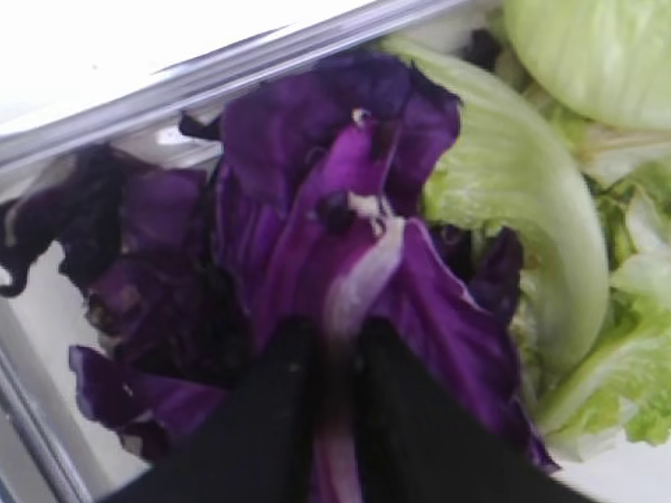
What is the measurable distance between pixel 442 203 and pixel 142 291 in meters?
0.066

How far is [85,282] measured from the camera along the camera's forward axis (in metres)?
0.135

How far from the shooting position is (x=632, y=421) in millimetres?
167

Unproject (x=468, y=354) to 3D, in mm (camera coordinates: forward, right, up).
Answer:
(142, 29, -22)

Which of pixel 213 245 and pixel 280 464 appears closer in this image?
pixel 280 464

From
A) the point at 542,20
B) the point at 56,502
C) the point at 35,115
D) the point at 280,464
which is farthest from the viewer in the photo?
the point at 56,502

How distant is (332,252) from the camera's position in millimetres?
115

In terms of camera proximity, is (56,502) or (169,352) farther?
(56,502)

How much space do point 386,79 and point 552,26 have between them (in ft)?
0.111

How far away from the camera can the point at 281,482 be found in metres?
0.067

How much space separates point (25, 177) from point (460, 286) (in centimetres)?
9.1

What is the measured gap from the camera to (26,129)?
0.148 m

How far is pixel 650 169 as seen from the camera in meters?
0.143

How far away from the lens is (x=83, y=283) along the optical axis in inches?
5.33

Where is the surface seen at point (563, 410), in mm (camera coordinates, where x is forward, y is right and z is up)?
(157, 55, -38)

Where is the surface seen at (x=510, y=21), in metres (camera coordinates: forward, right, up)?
(0.105, 0.029, 0.038)

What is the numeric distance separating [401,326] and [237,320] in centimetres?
3.6

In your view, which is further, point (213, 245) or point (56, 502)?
point (56, 502)

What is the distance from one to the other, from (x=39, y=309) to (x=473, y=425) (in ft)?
0.391

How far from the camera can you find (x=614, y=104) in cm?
12.0

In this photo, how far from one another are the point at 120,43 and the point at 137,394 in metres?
0.079

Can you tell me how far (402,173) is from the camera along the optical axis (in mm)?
130

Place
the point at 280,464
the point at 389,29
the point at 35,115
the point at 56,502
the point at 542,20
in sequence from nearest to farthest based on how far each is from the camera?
the point at 280,464, the point at 542,20, the point at 389,29, the point at 35,115, the point at 56,502
